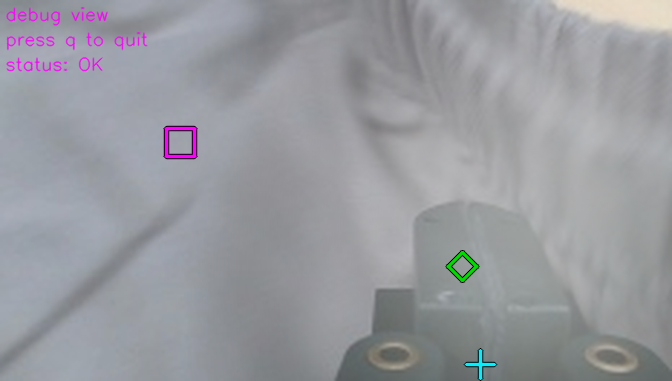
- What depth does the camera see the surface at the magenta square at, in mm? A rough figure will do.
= 129
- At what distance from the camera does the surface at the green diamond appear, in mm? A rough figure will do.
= 83
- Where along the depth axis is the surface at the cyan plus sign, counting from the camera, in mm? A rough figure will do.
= 75
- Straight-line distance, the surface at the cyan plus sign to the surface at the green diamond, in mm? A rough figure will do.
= 14
